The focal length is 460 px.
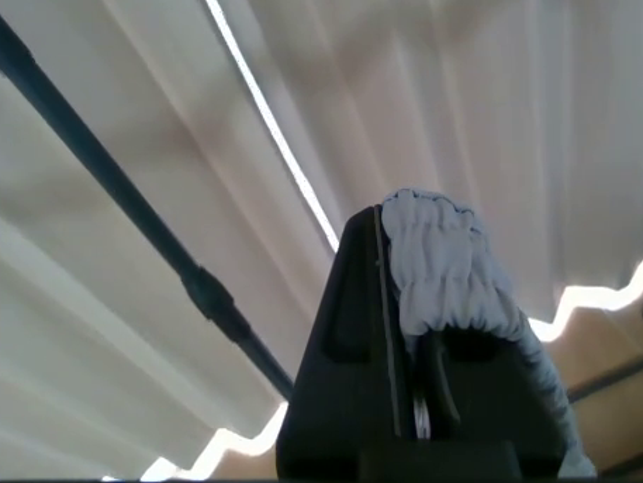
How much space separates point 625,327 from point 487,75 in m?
0.749

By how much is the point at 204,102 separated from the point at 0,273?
0.454 m

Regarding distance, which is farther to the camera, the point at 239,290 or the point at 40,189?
the point at 239,290

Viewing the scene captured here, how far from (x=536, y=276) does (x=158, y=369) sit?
2.726ft

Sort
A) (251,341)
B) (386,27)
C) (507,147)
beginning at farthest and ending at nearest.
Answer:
(507,147)
(386,27)
(251,341)

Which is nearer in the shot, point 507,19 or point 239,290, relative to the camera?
point 507,19

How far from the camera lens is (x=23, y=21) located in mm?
530

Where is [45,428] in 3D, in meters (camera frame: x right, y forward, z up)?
(-0.595, 1.036, -0.407)

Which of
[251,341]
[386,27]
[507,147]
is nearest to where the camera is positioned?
[251,341]

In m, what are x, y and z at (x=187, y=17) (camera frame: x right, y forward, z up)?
(-0.155, 0.547, 0.263)

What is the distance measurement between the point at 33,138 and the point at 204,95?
0.755 ft

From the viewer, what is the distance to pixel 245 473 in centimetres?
115.6

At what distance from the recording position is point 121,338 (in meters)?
0.907

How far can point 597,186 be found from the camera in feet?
2.743

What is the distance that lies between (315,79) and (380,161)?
173 mm

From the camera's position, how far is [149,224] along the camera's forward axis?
37.8 centimetres

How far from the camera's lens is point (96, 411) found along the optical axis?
3.370 ft

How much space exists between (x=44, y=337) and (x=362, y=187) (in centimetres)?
64.2

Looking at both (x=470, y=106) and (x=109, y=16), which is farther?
(x=470, y=106)

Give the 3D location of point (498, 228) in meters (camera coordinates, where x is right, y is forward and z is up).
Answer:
(0.350, 0.871, 0.026)

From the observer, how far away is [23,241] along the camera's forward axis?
724 millimetres

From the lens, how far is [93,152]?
13.28 inches

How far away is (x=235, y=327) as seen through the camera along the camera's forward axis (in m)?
0.460
